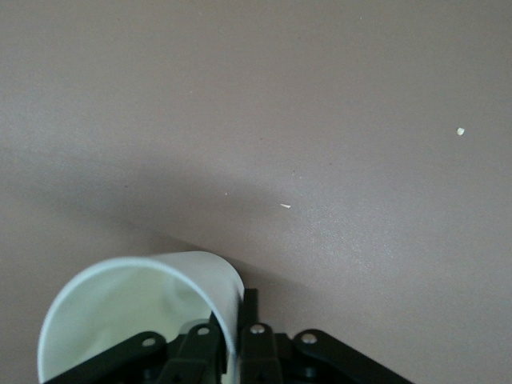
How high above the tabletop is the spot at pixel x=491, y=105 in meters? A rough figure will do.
Its height is 0.00 meters.

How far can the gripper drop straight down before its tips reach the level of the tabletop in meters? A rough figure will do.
I'd estimate 0.03 meters.

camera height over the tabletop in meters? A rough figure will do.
The camera is at 0.20 meters.

